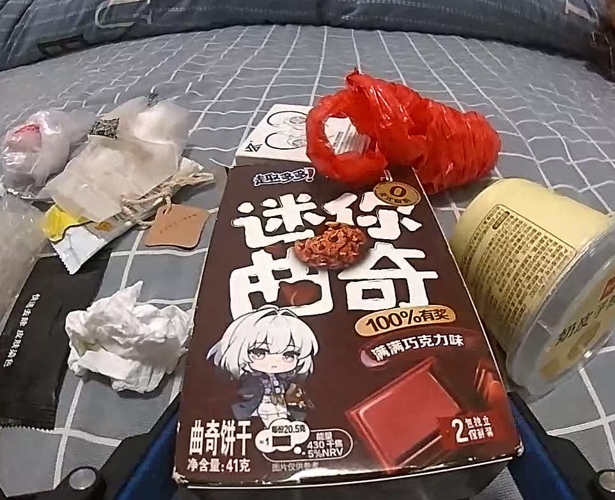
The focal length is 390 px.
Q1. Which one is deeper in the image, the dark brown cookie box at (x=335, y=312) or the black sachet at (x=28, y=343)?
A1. Probably the black sachet.

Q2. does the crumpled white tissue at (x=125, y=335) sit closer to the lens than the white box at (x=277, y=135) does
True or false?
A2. true

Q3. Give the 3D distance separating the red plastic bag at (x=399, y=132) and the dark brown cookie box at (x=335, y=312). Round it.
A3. Best guess: 9 cm.

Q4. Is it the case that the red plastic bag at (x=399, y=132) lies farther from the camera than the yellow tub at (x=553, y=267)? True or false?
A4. true

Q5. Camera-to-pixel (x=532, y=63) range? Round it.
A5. 59 cm, roughly.

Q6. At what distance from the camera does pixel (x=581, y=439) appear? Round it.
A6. 13 cm from the camera.

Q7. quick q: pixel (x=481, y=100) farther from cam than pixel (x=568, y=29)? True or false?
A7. false

